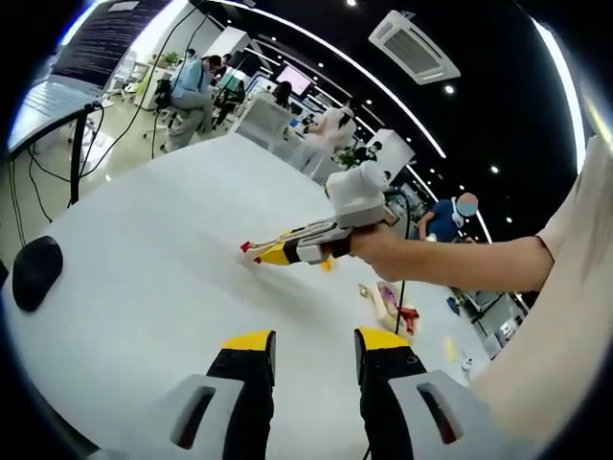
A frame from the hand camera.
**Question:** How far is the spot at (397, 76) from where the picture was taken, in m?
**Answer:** 2.484 meters

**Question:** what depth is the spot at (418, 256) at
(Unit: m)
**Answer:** 0.226 meters

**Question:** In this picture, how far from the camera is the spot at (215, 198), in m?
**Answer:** 0.394 meters

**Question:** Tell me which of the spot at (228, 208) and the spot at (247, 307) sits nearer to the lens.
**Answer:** the spot at (247, 307)

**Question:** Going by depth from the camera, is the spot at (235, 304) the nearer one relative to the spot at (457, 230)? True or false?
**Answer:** true

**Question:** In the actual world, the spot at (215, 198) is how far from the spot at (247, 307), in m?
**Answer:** 0.252 meters

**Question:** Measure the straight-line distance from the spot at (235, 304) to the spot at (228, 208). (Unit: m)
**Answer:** 0.228 meters

